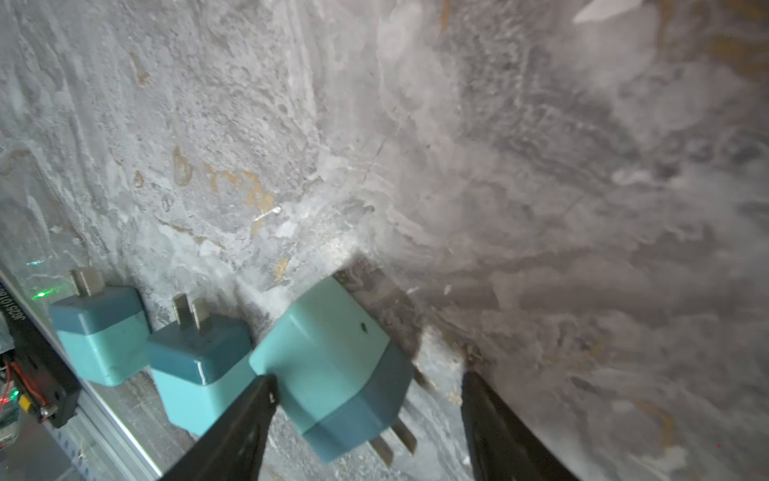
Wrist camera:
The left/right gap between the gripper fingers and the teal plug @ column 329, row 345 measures 1.4 cm to the left.
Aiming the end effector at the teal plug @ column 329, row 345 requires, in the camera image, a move up.
